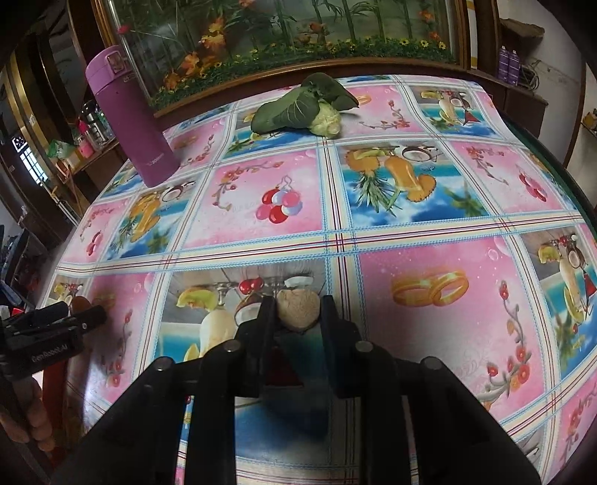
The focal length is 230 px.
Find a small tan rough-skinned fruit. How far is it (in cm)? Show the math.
Pixel: (298, 311)
Edge pixels: (298, 288), (298, 331)
Apparent size = 331 - 288 = 43 px
Real size ≈ 2.4 cm
Distance = focal length · real size / apparent size = 230 · 2.4 / 43 = 12.8 cm
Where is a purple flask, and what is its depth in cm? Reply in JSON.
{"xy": [130, 115], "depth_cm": 20.2}
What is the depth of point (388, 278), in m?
0.13
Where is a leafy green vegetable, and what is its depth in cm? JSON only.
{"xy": [302, 108], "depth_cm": 23.7}
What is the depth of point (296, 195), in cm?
19.5
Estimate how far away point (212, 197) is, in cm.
22.3
